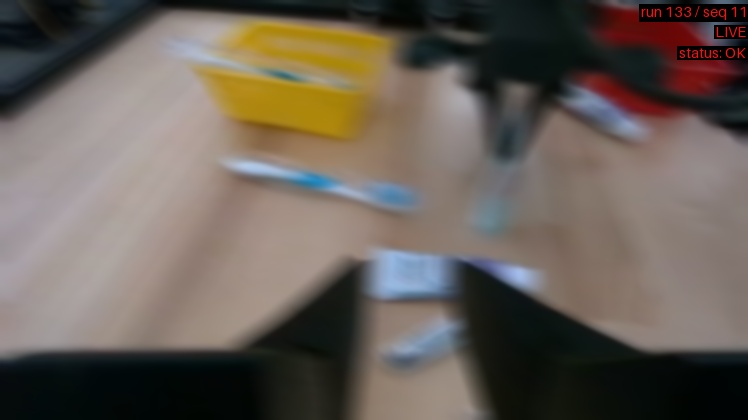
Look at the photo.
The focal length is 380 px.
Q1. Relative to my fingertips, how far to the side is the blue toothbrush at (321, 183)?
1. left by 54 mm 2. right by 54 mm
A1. 1

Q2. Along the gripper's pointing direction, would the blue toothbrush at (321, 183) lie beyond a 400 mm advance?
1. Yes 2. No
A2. 2

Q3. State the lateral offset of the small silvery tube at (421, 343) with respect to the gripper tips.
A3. right by 15 mm

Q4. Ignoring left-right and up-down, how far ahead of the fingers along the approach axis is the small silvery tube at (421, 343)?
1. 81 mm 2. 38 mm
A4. 1

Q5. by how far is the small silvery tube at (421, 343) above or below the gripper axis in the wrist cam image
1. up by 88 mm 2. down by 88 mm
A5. 2

